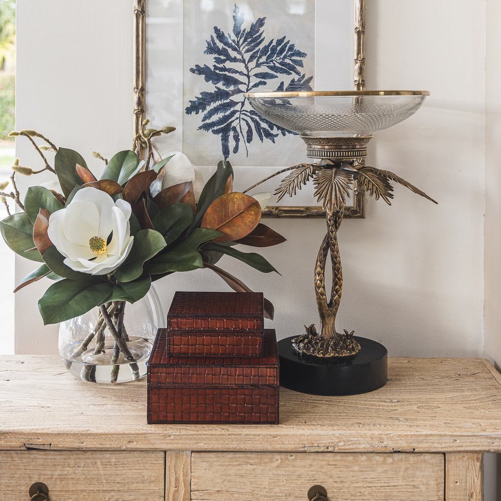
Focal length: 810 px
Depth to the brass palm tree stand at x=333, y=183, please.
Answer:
about 1.33 metres
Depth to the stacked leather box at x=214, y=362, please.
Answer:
about 1.25 metres
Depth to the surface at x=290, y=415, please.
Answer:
about 1.28 metres
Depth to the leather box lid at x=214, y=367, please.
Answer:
about 1.24 metres
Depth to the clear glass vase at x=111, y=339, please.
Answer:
about 1.43 metres
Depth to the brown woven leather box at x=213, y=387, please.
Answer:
about 1.24 metres
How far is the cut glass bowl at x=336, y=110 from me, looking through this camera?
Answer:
about 1.28 metres
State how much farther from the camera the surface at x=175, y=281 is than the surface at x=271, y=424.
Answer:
about 0.36 metres
